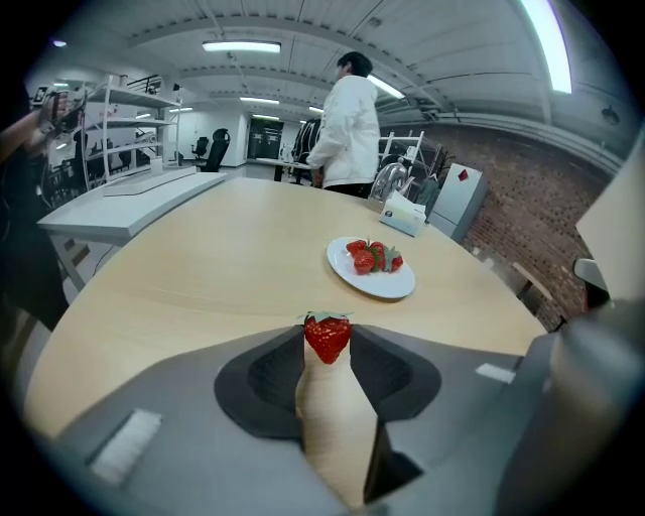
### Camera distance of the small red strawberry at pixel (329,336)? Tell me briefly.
Estimated at 3.8in.

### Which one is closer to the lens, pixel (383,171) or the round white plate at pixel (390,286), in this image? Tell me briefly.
The round white plate at pixel (390,286).

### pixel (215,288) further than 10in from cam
No.

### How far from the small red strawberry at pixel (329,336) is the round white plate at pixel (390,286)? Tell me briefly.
Approximately 5.5in.

